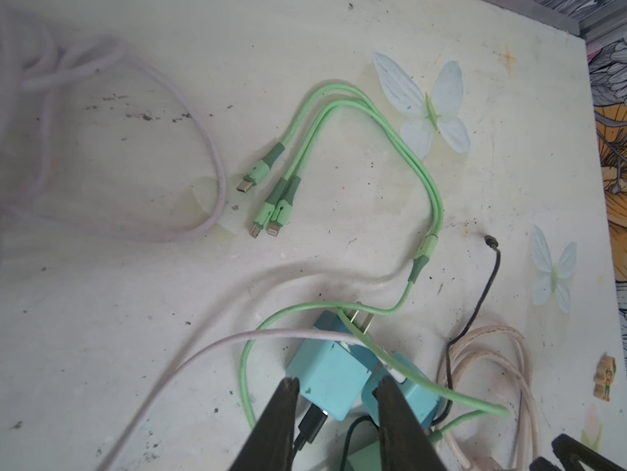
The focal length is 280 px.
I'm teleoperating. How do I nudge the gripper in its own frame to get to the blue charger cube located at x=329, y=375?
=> Left by 3 mm, then down by 49 mm, then forward by 46 mm
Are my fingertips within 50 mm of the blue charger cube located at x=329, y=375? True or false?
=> False
